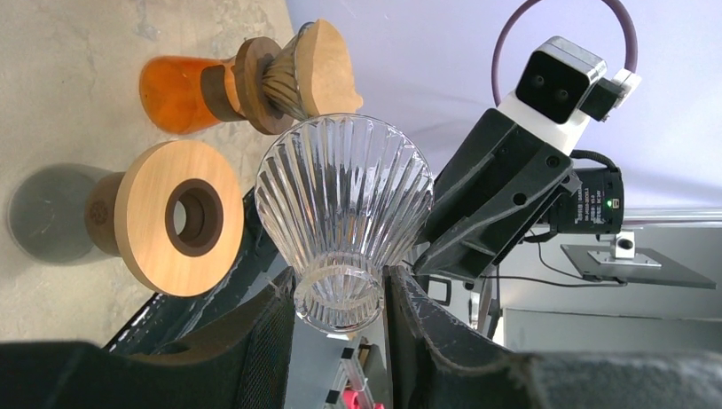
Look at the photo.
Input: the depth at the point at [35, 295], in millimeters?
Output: The point at [35, 295] sits about 317 millimeters away.
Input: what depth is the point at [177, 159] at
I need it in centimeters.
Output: Looks like 28.1 centimeters.
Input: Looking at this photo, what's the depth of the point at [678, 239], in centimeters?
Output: Its depth is about 250.7 centimeters.
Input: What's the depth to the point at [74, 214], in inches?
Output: 13.7 inches.
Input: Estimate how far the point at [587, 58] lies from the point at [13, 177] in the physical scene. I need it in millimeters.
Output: Close to 430 millimeters.
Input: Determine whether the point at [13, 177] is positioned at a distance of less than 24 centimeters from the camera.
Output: Nope
